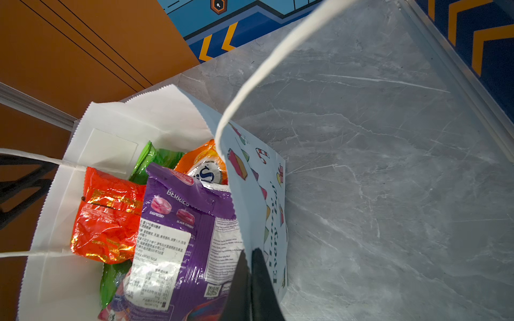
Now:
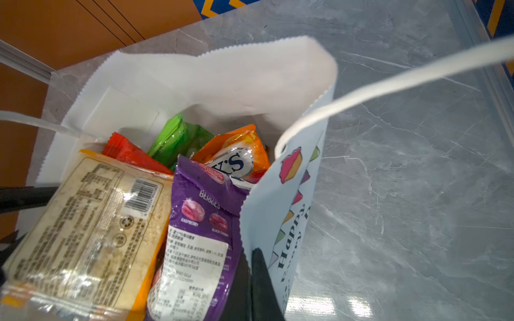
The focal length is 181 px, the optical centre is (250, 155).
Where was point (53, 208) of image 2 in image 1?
moved
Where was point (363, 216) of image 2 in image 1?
[357, 221]
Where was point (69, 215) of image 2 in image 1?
moved
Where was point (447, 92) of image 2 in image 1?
[419, 96]
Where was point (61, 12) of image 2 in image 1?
[85, 71]
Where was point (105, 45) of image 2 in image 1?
[119, 93]
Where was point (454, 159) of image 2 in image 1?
[437, 156]
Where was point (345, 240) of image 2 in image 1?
[343, 247]
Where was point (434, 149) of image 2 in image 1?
[416, 149]
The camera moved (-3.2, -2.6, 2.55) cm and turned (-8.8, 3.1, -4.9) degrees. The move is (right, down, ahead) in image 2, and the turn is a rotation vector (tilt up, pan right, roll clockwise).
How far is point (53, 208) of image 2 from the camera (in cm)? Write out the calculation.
In image 1: it moved, so can't triangulate
Estimated depth ≈ 11.7 cm
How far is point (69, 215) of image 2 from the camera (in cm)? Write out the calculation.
In image 1: it moved, so can't triangulate
Estimated depth ≈ 11.9 cm
